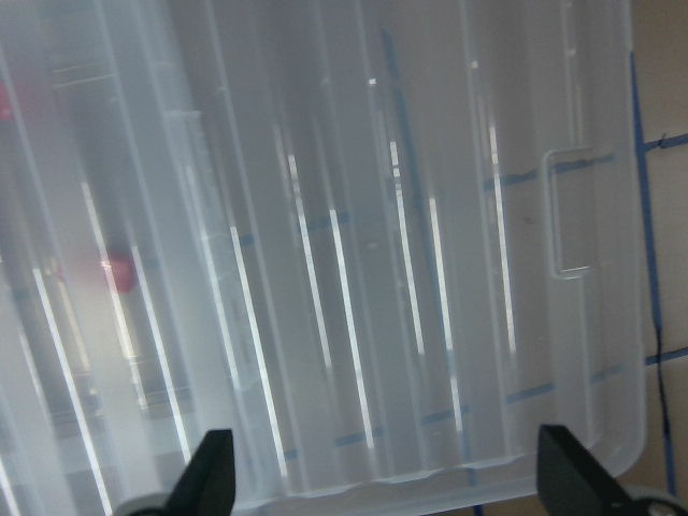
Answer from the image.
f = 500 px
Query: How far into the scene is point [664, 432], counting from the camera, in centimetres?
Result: Approx. 59.1 centimetres.
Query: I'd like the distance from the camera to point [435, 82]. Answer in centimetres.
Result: Approx. 48.5 centimetres.
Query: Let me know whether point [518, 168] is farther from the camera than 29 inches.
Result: No.
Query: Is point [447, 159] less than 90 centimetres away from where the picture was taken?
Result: Yes.
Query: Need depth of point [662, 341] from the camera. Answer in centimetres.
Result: Approx. 56.7 centimetres.
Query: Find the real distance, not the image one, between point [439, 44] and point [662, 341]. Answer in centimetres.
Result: Approx. 41.6 centimetres.
